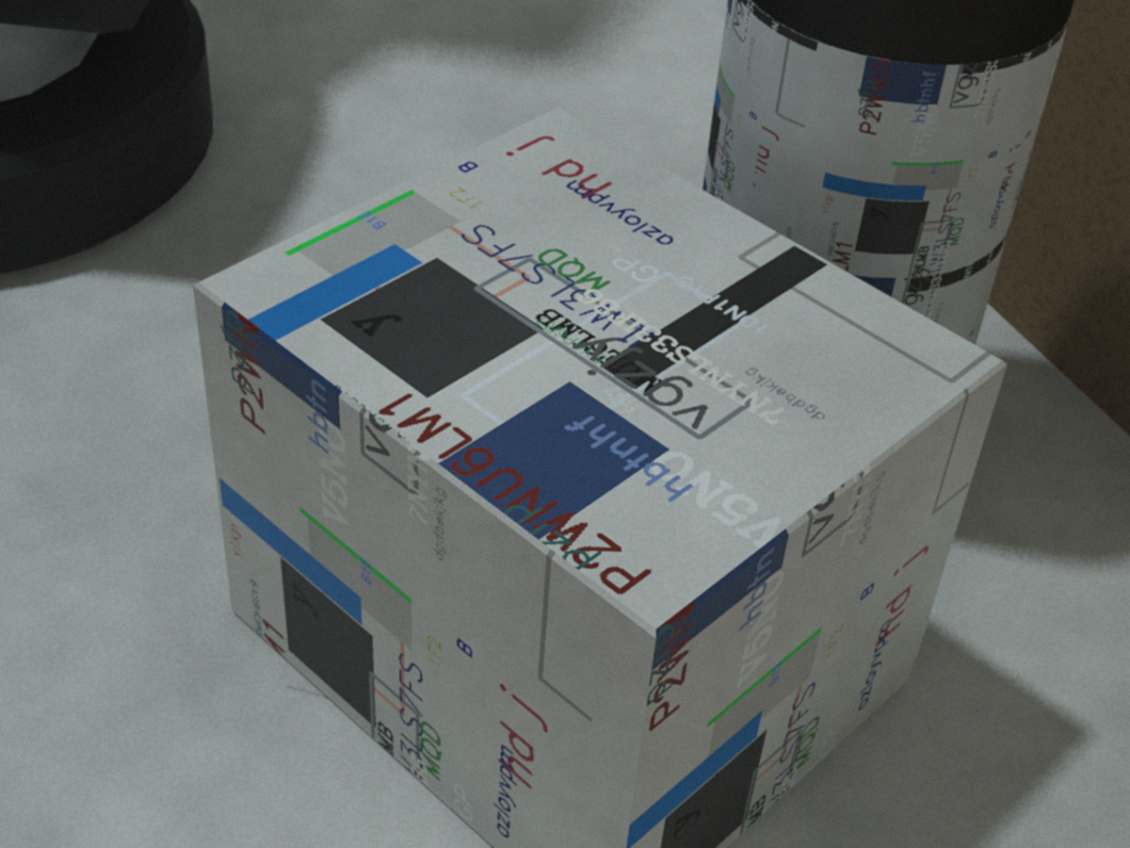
Less than 0.2 m between the lens and the box located at (585, 486)?

No

Could you check which is nearer to the camera, the surface at (600, 281) or the surface at (663, 566)?

surface at (663, 566)

From where the camera stands, is the surface at (618, 805) or the surface at (835, 253) closer?

surface at (618, 805)

What's the camera depth reading for the surface at (362, 582)? Measure in metres. Just the number.

0.299

What depth would a depth sensor at the camera report for the surface at (936, 835)? Measure in metres. Just the number.

0.319

what is distance of the surface at (746, 130) to the camera
Measure in metres. Just the number.

0.334

Let me check the distance from the surface at (746, 130) to the box located at (585, 486). Measure in metres. Just the number.

0.108

